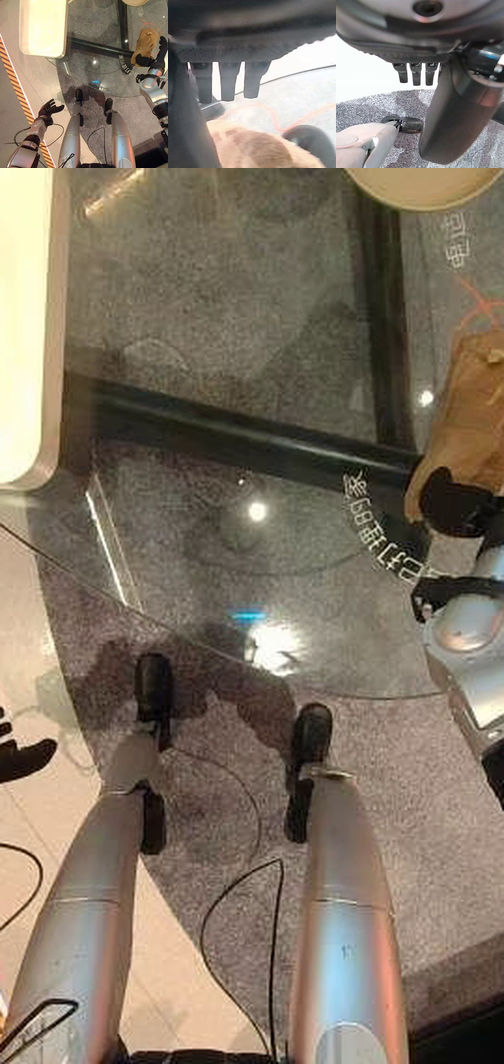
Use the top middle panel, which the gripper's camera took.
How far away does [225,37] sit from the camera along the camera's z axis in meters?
0.057

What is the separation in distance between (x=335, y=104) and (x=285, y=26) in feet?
0.706

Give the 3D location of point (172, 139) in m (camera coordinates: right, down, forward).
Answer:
(-0.027, 0.019, 0.057)

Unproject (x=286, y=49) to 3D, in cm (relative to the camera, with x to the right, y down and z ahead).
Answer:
(1.1, -1.2, 7.1)

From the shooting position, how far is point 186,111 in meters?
0.062

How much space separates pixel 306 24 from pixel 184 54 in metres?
0.039

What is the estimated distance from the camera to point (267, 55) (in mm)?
74

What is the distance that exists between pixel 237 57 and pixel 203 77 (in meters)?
0.040

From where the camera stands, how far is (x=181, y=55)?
6.4 centimetres

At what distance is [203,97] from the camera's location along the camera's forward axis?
0.119 metres

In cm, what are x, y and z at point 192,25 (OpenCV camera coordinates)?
(-1.6, -1.6, 5.1)

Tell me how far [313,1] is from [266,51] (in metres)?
0.022

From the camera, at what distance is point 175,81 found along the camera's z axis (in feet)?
0.190

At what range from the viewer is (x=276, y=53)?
73 millimetres

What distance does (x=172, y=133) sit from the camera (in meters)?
0.057

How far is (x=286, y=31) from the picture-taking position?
0.060 meters

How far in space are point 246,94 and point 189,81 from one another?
0.210 ft
